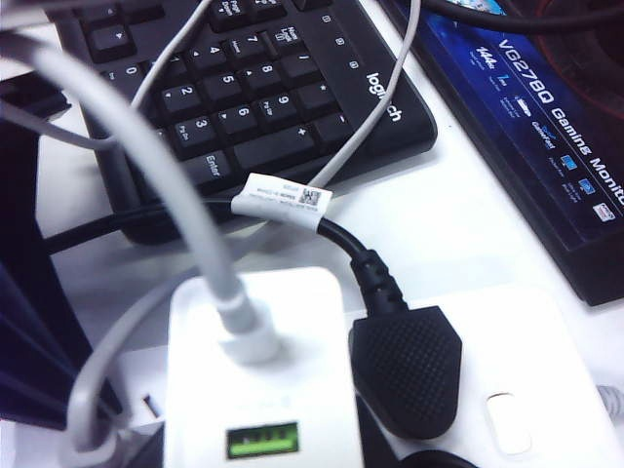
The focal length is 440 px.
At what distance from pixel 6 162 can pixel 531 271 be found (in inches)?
7.81

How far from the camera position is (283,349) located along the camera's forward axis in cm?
8.6

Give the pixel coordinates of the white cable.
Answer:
(207, 234)

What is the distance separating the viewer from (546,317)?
0.151 m

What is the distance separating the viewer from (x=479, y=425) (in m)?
0.132

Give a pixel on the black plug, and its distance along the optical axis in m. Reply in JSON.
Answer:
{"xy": [405, 365], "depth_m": 0.130}

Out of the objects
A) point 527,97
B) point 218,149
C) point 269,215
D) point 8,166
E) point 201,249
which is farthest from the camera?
point 527,97

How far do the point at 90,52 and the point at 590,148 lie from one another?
9.60 inches

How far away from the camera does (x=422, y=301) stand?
0.150m

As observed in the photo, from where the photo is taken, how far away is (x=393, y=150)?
0.204 m

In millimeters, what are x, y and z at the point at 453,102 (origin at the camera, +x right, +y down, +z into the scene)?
(71, -67, 231)

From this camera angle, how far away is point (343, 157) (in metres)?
0.197

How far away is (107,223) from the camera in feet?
0.585

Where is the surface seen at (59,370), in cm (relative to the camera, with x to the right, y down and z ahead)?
(-6.6, 3.6, 11.4)

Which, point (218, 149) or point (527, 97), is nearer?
point (218, 149)

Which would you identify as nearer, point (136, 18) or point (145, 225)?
point (145, 225)

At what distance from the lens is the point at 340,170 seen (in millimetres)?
201

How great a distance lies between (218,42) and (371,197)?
4.05 inches

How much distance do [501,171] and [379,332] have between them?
0.123 meters
